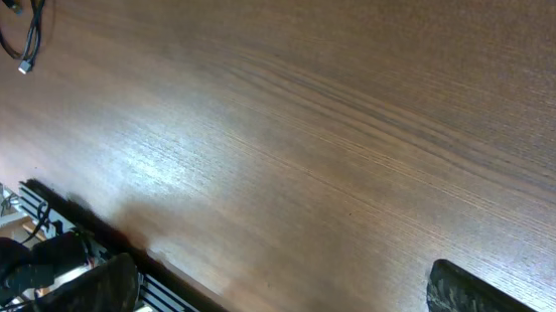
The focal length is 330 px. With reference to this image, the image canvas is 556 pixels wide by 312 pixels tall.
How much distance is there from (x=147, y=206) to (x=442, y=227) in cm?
40.6

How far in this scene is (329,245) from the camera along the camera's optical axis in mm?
371

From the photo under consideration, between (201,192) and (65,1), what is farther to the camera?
(65,1)

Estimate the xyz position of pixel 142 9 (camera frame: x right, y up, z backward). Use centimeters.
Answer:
(-17.8, 19.3, -43.2)

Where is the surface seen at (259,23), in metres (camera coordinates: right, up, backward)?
(-0.020, 0.146, -0.359)

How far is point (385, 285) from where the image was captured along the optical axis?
0.351 meters

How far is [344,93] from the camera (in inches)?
13.00

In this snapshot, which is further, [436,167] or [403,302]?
[403,302]

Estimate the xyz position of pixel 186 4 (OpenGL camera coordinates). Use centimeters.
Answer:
(-11.1, 18.5, -39.8)

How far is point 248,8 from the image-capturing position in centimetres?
36.1

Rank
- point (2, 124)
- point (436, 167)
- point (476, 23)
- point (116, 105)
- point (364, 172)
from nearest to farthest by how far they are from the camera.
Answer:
1. point (476, 23)
2. point (436, 167)
3. point (364, 172)
4. point (116, 105)
5. point (2, 124)

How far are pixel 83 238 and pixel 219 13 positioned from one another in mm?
422

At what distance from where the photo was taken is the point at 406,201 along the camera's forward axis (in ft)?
1.059

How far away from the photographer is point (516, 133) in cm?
26.9

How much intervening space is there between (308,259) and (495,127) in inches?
9.40

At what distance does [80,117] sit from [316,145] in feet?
1.343

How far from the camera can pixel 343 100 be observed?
0.332 metres

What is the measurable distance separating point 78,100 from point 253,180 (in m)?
0.340

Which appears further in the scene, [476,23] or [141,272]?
[141,272]

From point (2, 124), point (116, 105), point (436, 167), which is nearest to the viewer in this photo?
point (436, 167)

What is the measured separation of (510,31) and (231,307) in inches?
17.93

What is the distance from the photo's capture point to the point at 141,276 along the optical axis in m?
0.516

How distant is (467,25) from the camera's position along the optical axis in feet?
0.888
